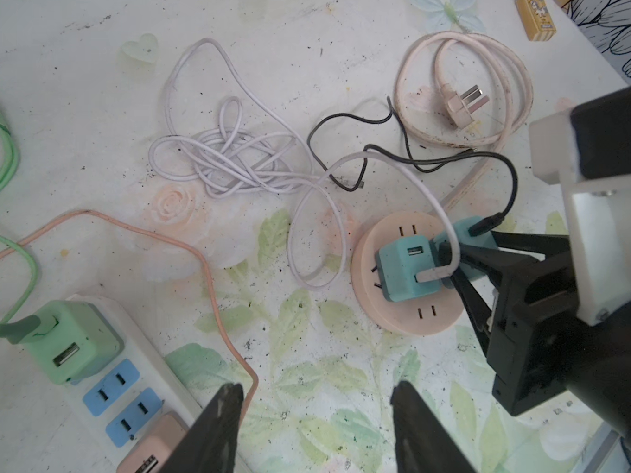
Q: Relative to my fingertips, how far to the side is the power strip at x=157, y=380? Round it.
A: left by 4 inches
